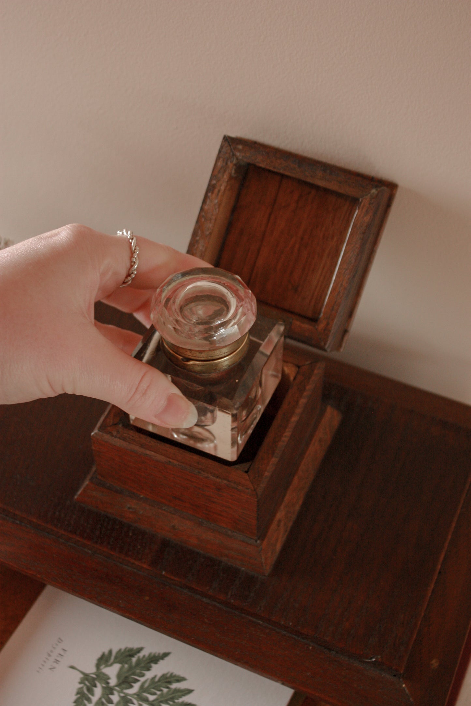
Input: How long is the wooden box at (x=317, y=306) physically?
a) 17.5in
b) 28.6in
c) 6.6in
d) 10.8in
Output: c) 6.6in
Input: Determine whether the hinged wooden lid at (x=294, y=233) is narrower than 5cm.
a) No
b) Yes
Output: a) No
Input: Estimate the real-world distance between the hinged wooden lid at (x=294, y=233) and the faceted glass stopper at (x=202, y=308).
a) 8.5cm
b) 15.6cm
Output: a) 8.5cm
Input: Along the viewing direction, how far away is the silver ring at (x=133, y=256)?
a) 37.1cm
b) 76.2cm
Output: a) 37.1cm
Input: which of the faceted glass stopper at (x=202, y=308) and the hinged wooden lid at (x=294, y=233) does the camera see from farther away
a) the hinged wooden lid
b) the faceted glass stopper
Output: a) the hinged wooden lid
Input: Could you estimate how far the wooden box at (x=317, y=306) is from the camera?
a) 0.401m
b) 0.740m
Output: a) 0.401m
